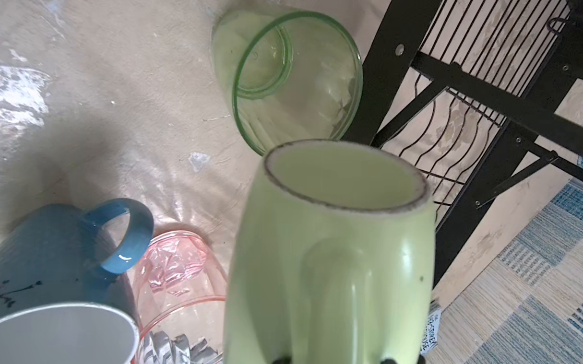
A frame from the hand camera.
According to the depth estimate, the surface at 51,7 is 20.2 centimeters from the camera.
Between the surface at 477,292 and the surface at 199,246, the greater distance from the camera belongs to the surface at 477,292.
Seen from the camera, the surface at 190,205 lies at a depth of 29.6 centimeters.
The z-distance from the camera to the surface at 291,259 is 9.1 centimeters.
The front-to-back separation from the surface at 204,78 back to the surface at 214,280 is 9.3 centimeters.
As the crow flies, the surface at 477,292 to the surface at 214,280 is 73.2 centimeters.
